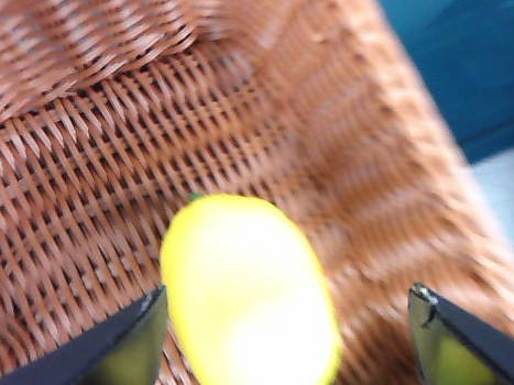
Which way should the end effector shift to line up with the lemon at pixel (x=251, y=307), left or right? The lemon at pixel (x=251, y=307)? left.
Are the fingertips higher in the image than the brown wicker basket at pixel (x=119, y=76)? No.
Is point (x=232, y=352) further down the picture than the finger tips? Yes.
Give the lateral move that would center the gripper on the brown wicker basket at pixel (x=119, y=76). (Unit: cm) Something like 7.2cm left.
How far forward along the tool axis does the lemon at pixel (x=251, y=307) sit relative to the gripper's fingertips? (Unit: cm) About 1.9cm, forward only.
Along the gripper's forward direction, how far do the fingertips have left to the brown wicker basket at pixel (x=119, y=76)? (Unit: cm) Close to 10.3cm.
